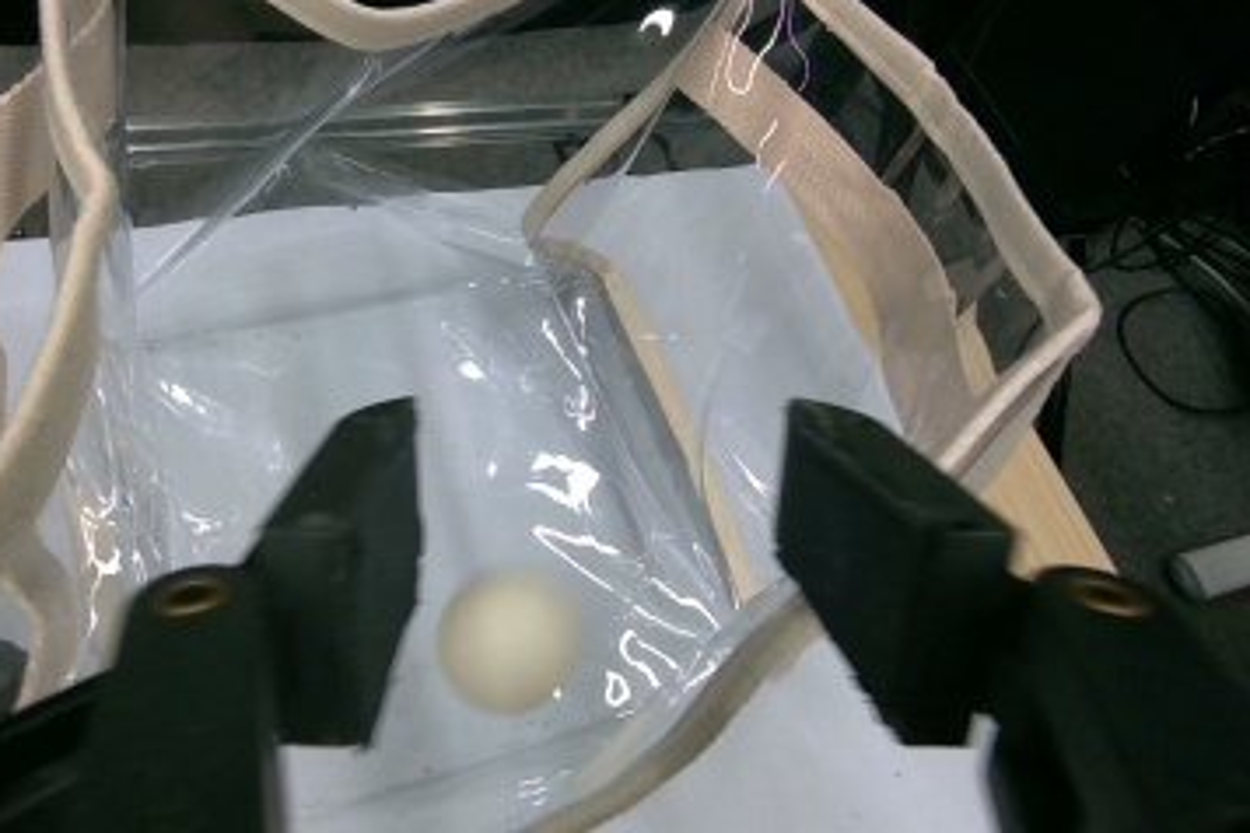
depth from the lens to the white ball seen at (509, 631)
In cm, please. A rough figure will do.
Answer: 30
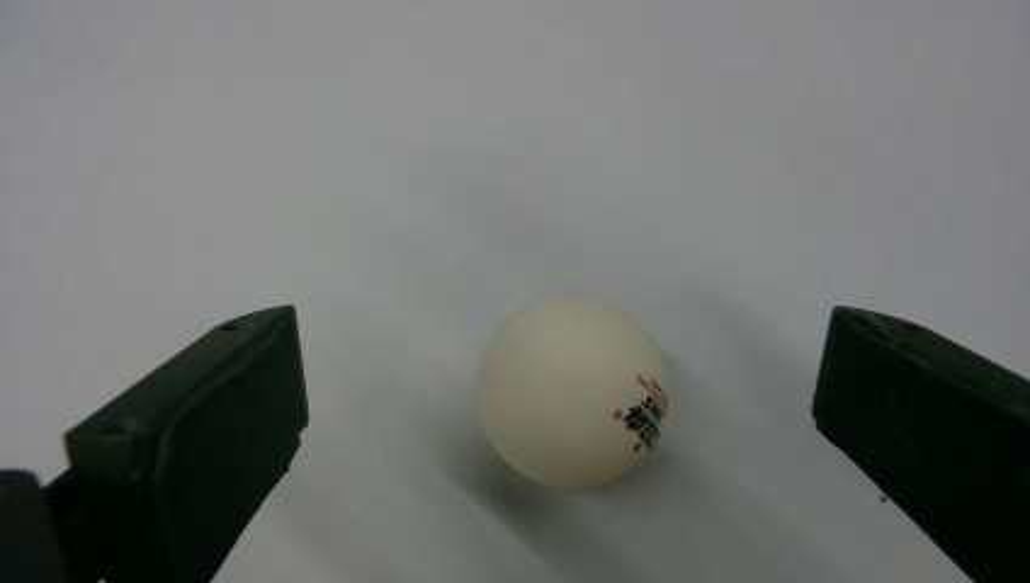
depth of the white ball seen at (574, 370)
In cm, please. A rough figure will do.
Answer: 10
